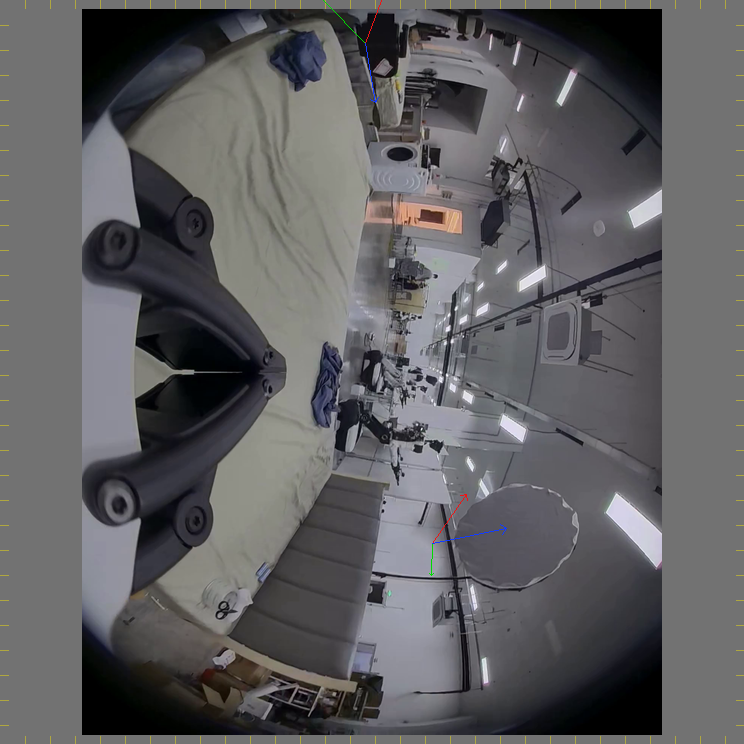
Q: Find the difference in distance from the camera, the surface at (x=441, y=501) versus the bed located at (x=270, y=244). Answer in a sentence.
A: Taking the bed located at (x=270, y=244) as the reference, the surface at (x=441, y=501) is farther away by 205.3 centimetres.
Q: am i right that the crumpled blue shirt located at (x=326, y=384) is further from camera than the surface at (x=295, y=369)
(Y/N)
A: Y
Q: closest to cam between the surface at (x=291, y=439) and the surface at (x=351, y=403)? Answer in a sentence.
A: Weighing the surface at (x=291, y=439) against the surface at (x=351, y=403) for camera distance, the nearer is the surface at (x=291, y=439).
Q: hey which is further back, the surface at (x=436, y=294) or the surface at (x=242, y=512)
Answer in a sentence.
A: Of the two, the surface at (x=436, y=294) and the surface at (x=242, y=512), the farther is the surface at (x=436, y=294).
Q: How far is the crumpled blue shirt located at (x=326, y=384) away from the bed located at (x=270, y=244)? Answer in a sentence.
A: The distance separating the crumpled blue shirt located at (x=326, y=384) and the bed located at (x=270, y=244) is roughly 57.4 centimetres.
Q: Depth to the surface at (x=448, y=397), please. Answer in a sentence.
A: Judging by eye, the surface at (x=448, y=397) is 754.6 centimetres from the camera.
